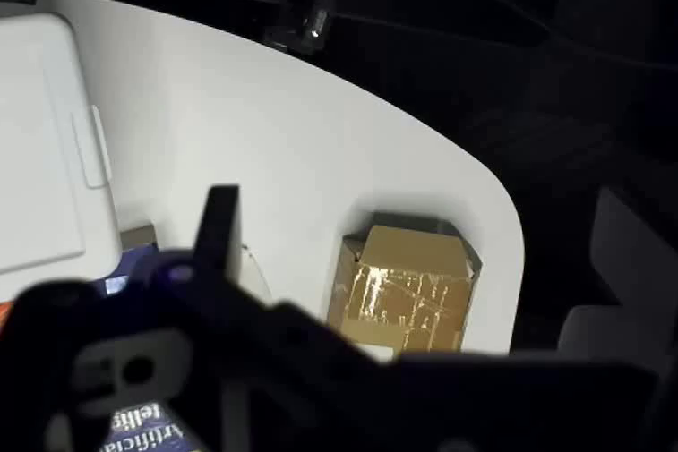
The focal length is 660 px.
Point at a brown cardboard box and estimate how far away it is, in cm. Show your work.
Location: (404, 270)
Edges: (334, 281), (469, 305)
Size in pixels = sqrt((469 - 334)^2 + (305 - 281)^2) = 137 px
Physical size ≈ 13.9 cm
Distance from the camera = focal length * physical size / size in pixels = 660 * 13.9 / 137 = 67.0 cm
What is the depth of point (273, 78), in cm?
63.4
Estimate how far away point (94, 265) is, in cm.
50.2
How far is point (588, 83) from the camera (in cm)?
170.4
